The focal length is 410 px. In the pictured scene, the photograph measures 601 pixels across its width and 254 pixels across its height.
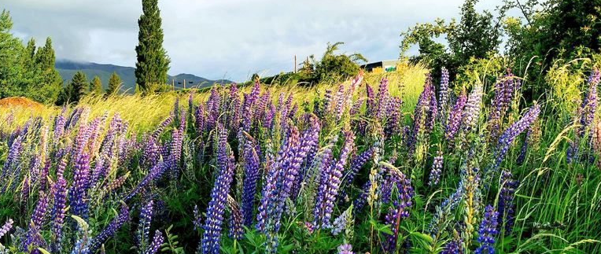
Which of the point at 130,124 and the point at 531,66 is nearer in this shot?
the point at 531,66

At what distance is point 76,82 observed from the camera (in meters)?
46.0

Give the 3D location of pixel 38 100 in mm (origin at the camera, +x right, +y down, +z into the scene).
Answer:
(-20071, -2053, 30061)

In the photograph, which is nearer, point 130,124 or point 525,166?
point 525,166

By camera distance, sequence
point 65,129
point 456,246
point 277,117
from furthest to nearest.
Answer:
point 65,129 > point 277,117 > point 456,246

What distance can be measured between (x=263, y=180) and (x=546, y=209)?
1856 millimetres

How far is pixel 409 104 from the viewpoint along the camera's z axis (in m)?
6.77

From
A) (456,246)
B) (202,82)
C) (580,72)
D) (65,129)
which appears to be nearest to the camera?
(456,246)

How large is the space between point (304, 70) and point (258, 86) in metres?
8.15

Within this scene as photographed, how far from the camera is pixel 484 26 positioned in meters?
6.93

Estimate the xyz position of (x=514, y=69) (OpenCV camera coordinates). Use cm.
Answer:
(315, -84, 620)

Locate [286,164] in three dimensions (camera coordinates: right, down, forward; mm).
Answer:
(-71, 187, 2003)

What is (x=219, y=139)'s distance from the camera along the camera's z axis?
3.52m

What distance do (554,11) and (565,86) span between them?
1797mm

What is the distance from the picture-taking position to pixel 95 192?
2.87 meters

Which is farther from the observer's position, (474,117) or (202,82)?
(202,82)

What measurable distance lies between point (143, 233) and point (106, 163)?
1237mm

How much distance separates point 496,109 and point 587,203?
1047mm

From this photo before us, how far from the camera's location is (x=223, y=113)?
16.1 ft

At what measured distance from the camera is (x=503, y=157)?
9.86 ft

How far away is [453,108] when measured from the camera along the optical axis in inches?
143

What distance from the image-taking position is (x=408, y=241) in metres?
2.35

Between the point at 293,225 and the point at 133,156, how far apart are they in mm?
2526
